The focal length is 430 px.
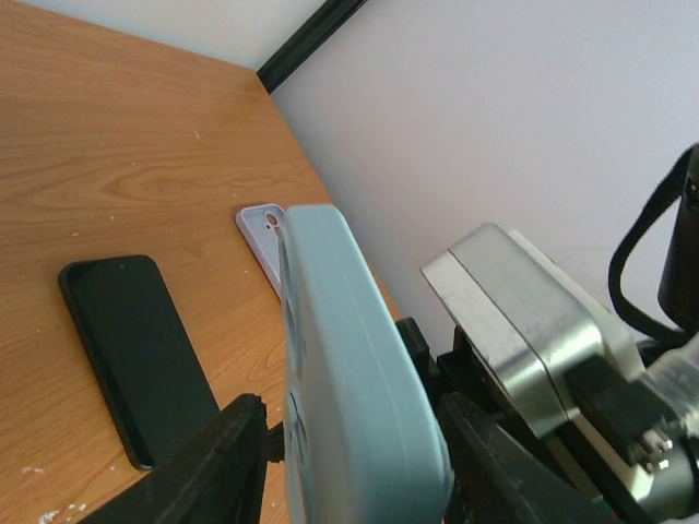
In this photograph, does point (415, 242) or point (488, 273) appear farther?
point (415, 242)

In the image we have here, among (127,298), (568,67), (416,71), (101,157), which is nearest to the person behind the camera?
(127,298)

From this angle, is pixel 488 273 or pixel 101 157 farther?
pixel 101 157

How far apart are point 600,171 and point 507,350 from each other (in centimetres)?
55.4

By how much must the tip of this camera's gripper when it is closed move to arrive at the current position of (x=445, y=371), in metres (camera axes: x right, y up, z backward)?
(0.039, -0.010, -0.081)

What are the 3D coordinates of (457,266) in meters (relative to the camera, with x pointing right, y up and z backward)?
(0.027, -0.001, -0.106)

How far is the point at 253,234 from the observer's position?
448 mm

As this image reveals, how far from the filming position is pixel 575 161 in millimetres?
550

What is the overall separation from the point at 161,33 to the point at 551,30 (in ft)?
1.579

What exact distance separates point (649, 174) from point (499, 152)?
180mm

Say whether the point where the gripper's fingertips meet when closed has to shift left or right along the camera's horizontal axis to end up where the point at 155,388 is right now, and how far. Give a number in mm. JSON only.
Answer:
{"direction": "left", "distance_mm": 132}

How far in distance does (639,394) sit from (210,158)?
464 millimetres

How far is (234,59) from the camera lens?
2.056 feet

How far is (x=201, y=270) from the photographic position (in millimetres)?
385

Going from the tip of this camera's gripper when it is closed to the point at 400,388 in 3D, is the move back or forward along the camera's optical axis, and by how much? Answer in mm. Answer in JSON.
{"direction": "back", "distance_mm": 30}

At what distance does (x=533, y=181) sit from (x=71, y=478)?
0.579 meters

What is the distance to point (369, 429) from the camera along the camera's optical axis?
0.062 m

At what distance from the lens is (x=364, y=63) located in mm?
641

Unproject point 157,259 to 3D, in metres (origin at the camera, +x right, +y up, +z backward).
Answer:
(-0.156, 0.003, -0.353)

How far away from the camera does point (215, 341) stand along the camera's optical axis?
35.9 centimetres

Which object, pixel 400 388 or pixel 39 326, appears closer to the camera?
pixel 400 388

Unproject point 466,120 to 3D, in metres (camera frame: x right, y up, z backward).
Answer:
(0.169, 0.200, -0.596)

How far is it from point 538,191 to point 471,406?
1.841 ft

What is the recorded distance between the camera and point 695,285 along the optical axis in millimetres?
140

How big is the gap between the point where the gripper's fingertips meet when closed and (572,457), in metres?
0.074

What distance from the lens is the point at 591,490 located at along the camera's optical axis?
0.383ft

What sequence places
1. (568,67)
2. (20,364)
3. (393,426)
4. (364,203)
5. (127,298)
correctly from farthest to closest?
(364,203), (568,67), (127,298), (20,364), (393,426)
